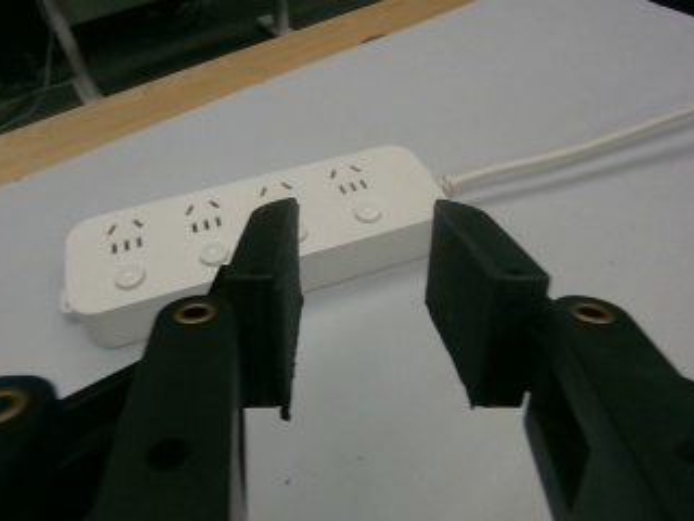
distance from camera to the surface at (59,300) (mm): 256
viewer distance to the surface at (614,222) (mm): 296
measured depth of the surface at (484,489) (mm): 197
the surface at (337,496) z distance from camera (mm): 196
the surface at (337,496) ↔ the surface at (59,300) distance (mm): 184
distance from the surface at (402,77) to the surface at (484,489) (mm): 327
